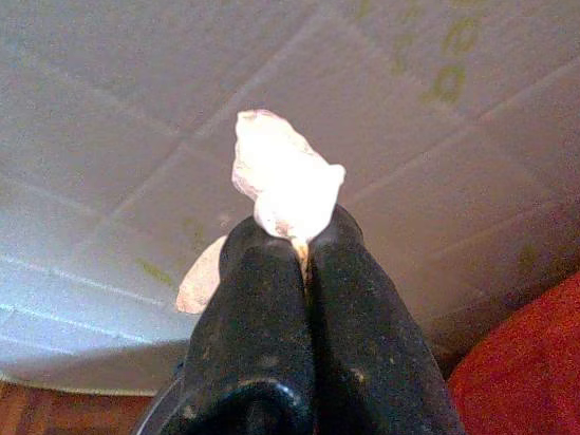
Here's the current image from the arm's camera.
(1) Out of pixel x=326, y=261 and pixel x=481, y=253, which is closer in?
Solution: pixel x=326, y=261
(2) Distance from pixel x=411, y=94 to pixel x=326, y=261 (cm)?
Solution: 15.0
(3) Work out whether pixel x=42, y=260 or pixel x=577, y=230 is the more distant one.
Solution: pixel x=42, y=260
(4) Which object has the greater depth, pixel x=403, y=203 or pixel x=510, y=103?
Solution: pixel x=403, y=203
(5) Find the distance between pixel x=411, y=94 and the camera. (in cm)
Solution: 19.9
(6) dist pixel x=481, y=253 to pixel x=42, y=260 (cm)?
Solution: 35.4
